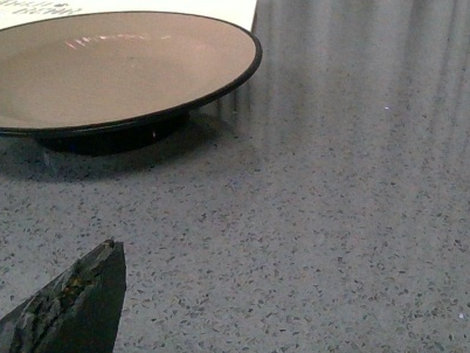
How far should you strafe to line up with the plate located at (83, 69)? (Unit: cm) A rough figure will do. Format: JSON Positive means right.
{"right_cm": -16}
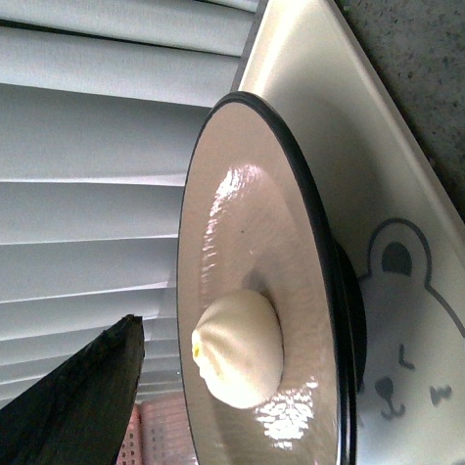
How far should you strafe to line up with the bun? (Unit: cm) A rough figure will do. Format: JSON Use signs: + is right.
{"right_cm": -2}
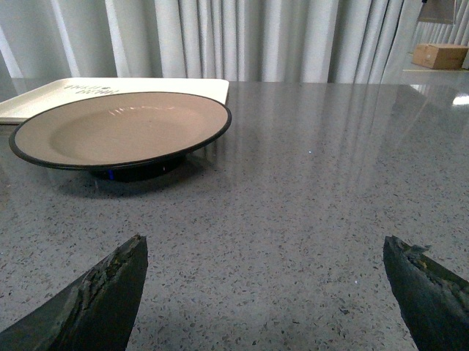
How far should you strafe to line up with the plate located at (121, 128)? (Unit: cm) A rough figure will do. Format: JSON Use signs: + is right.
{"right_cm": -16}
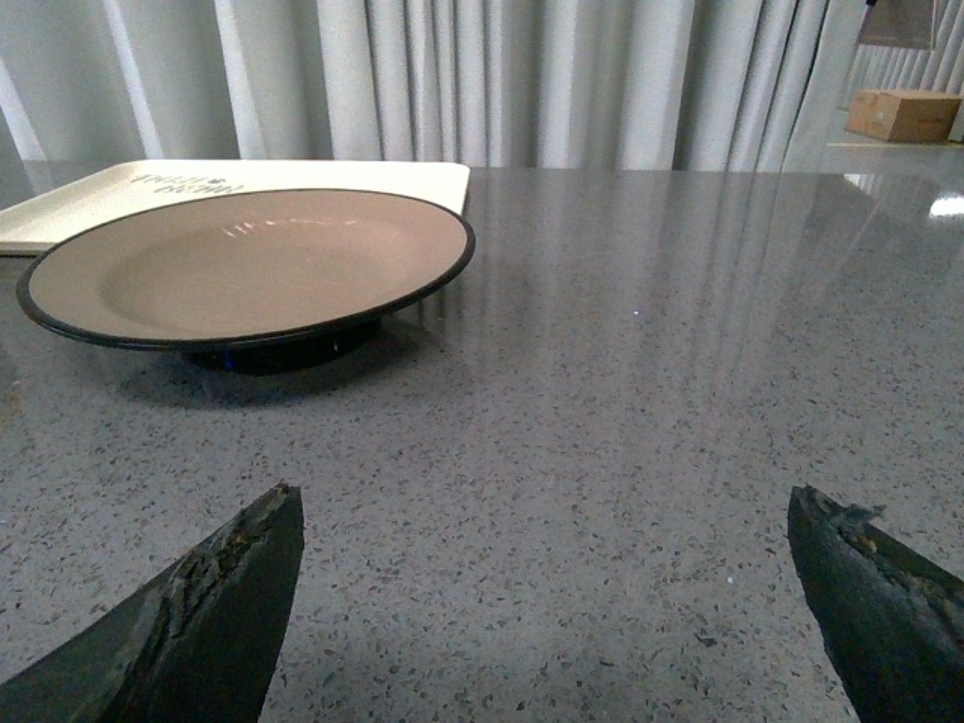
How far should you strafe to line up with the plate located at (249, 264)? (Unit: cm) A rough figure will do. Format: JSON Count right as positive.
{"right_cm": -16}
